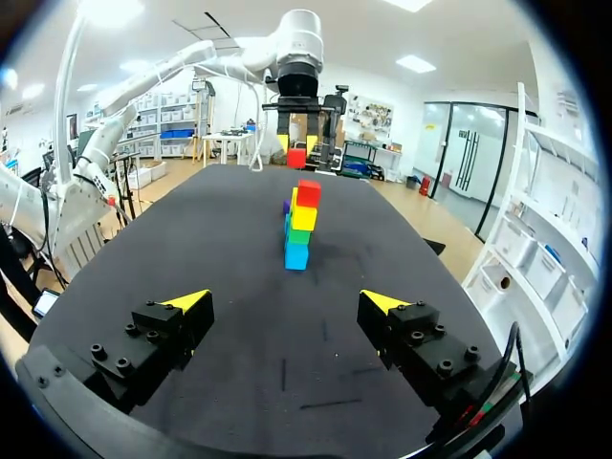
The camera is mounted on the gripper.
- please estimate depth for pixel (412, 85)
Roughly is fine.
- 3.52 m
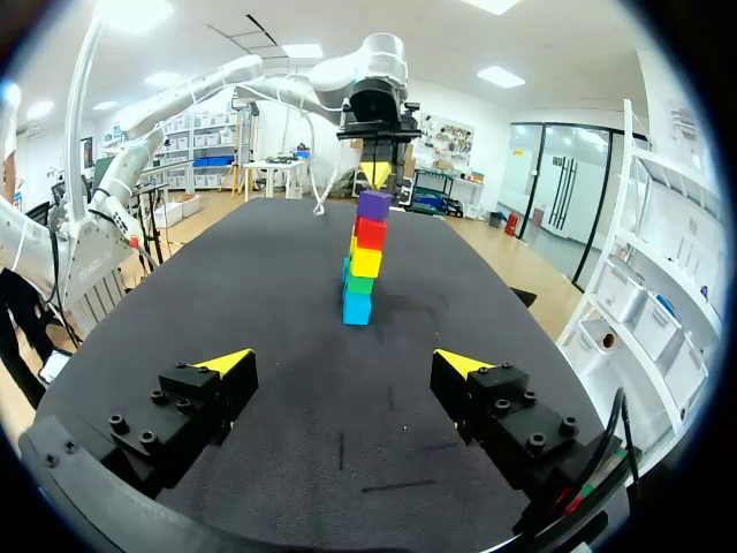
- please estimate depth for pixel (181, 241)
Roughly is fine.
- 2.08 m
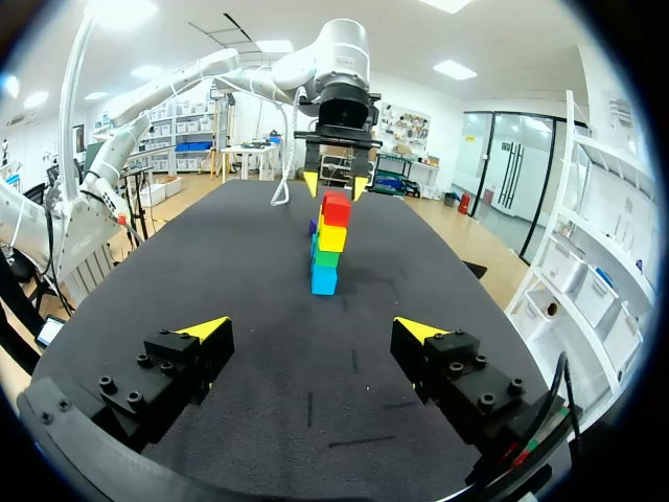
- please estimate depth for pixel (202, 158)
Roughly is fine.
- 3.91 m
